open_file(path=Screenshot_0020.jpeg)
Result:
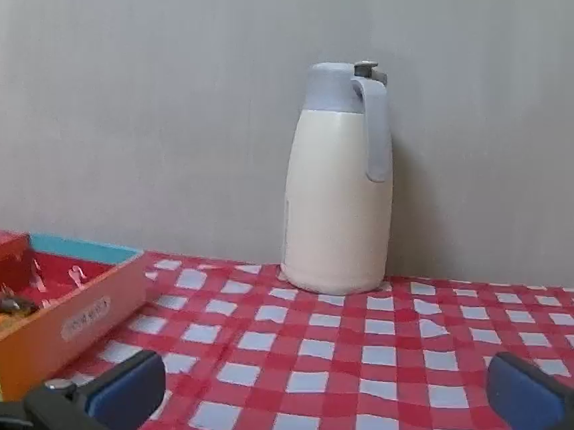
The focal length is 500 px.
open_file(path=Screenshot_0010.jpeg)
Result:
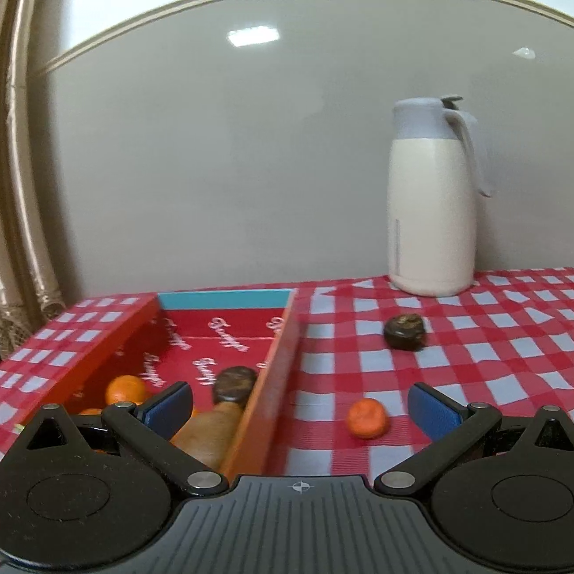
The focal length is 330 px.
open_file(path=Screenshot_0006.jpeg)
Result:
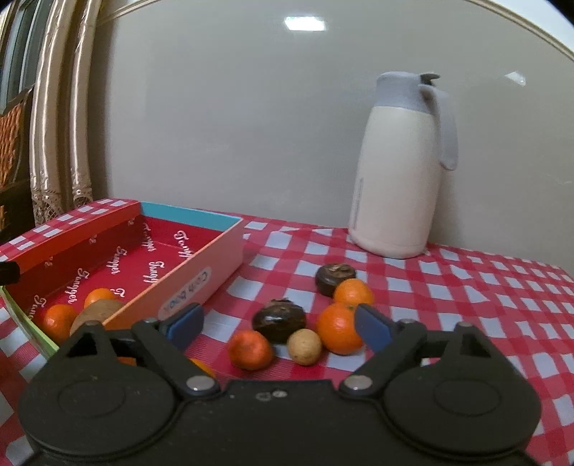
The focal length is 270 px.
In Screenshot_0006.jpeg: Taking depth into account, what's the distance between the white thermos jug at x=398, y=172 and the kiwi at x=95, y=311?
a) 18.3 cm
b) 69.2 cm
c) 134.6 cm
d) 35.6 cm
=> d)
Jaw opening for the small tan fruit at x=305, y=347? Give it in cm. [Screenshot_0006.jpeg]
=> 2.5 cm
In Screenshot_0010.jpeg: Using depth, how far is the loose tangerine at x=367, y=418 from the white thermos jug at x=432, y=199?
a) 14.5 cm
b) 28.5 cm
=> b)
